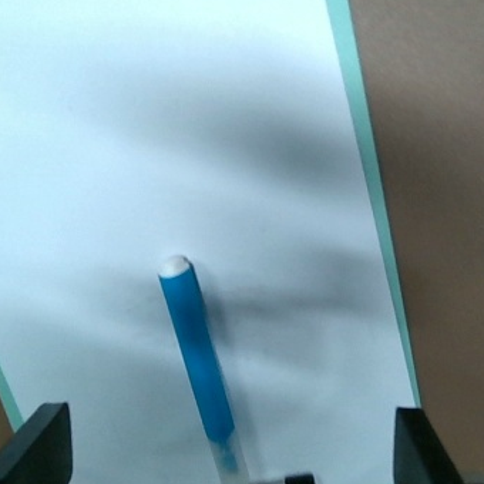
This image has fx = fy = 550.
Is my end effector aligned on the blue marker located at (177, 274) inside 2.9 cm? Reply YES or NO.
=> NO
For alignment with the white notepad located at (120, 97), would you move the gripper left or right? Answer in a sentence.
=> To grasp the white notepad located at (120, 97), the jaws have to slide left.
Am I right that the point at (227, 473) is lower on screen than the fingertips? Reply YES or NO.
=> YES.
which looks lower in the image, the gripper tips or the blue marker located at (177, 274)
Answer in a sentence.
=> In the image, the gripper tips appear lower than the blue marker located at (177, 274).
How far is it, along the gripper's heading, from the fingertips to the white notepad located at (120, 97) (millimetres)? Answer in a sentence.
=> Projected onto the approach axis, the distance from the fingertips to the white notepad located at (120, 97) comes to 102 mm.
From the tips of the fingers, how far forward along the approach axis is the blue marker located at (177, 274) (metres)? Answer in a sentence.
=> In the gripper's forward direction, the gap from the tips to the blue marker located at (177, 274) measures 0.101 m.
